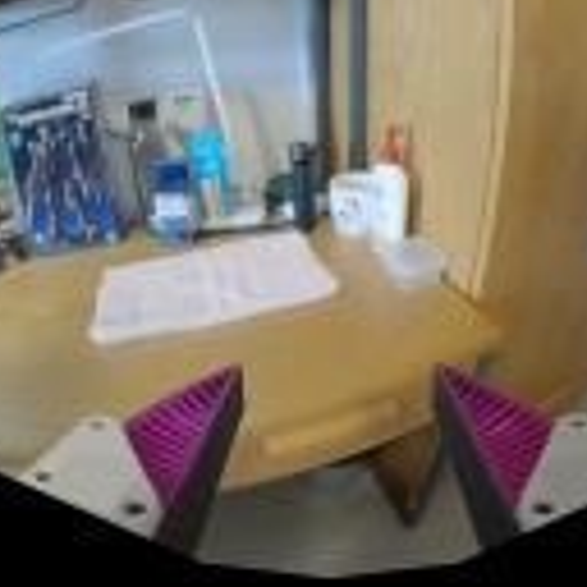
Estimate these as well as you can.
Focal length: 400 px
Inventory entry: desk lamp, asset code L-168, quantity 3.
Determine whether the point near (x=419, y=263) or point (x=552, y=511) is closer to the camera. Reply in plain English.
The point near (x=419, y=263) and point (x=552, y=511) differ in depth, and the closer of them is point (x=552, y=511).
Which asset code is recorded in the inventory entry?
L-168
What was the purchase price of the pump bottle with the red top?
The photo cannot show that.
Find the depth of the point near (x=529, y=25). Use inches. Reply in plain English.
From the look of it, the point near (x=529, y=25) is 12.1 in from the camera.
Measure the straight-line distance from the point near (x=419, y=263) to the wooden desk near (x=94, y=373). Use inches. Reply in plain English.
The vector from the point near (x=419, y=263) to the wooden desk near (x=94, y=373) has a length of 18.4 in.
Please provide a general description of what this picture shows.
The picture shows a wooden desk holding a folded pale cloth, several boxes, a mug, a pump bottle and a clear container, with two purple and black gripper fingers in the foreground.
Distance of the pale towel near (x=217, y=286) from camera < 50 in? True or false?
true
